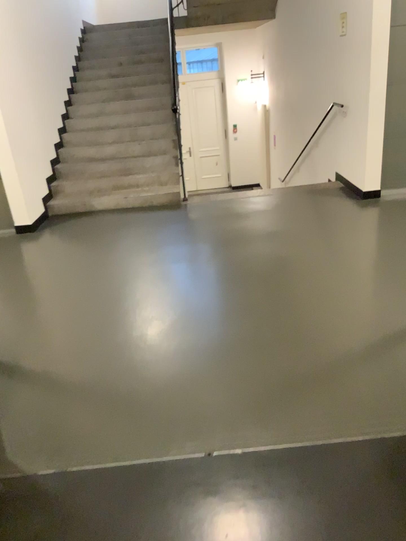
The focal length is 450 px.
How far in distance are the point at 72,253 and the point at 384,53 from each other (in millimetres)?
3433

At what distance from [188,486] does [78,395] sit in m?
0.82

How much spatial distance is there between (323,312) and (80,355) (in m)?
1.47

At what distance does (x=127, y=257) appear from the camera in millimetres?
3861

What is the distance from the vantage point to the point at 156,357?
8.23ft

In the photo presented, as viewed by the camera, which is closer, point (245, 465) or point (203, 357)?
point (245, 465)

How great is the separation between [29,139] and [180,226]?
1845 mm

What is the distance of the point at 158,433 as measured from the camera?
1.98 metres

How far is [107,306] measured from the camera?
10.2ft

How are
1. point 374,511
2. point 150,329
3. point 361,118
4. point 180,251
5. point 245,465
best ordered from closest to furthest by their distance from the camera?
point 374,511 → point 245,465 → point 150,329 → point 180,251 → point 361,118

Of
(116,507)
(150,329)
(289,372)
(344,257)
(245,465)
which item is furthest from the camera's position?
(344,257)

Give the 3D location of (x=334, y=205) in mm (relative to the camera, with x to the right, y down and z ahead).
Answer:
(1368, -618, 4680)

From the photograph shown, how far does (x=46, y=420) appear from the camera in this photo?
212 centimetres

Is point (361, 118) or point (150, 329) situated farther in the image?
point (361, 118)

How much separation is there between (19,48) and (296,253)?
3.43 meters

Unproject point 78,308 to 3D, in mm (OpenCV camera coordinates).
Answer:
(-850, 302, 3104)

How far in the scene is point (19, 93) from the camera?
14.8 feet

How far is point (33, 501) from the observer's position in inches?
66.8

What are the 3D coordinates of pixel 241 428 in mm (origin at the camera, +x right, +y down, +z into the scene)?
(168, 708, 1944)

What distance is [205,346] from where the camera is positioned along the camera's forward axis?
2.56 metres

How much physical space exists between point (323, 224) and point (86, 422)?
2877mm

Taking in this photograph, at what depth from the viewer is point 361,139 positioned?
15.3ft

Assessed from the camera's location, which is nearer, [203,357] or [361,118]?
[203,357]
